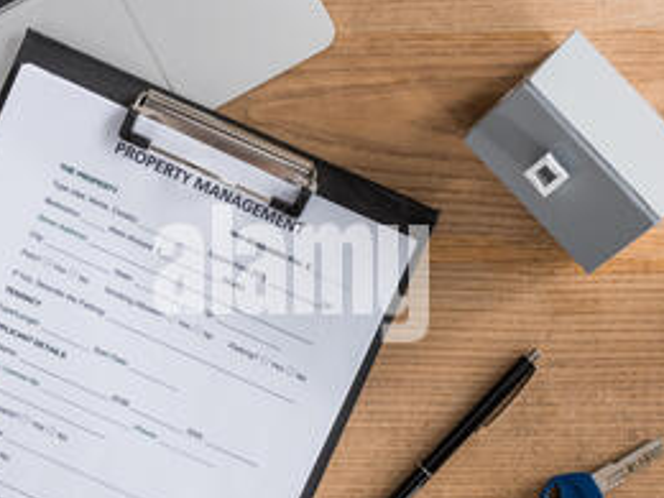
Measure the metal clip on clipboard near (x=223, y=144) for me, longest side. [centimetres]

9.7 cm

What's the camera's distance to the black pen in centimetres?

61.6 cm

